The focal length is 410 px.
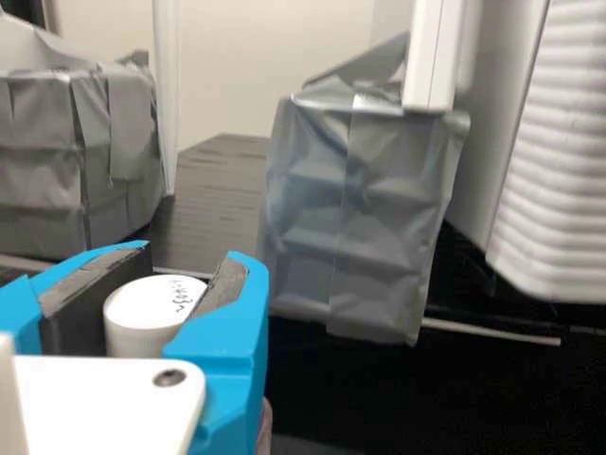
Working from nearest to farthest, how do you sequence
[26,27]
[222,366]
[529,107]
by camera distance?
[222,366] < [529,107] < [26,27]

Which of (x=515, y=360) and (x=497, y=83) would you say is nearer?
(x=497, y=83)

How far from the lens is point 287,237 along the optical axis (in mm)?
213

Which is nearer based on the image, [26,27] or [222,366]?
[222,366]

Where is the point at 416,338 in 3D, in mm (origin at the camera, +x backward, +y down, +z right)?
(-223, 60, 61)

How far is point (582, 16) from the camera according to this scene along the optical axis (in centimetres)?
15.1

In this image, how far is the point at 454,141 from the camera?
180 millimetres

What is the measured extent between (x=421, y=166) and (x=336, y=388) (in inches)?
6.11

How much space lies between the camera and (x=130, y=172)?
11.57 inches

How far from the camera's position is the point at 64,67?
284 millimetres

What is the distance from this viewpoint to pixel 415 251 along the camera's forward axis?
20.3cm

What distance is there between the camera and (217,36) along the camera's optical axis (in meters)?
0.902

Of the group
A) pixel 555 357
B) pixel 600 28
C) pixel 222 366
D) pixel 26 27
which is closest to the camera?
pixel 222 366

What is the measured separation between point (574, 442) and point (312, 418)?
0.159 metres

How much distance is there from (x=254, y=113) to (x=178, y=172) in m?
0.486

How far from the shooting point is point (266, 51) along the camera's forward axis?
0.890 meters

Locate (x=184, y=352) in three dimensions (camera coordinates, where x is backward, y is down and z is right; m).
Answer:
(-0.073, 0.022, -0.021)

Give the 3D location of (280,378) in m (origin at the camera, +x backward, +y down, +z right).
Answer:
(-0.269, 0.098, -0.014)

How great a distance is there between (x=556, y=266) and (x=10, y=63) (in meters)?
0.332

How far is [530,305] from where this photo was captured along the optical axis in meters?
0.250

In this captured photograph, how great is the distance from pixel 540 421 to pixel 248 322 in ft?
0.811

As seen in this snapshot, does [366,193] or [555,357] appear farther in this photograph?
[555,357]

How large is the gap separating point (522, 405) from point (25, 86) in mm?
343
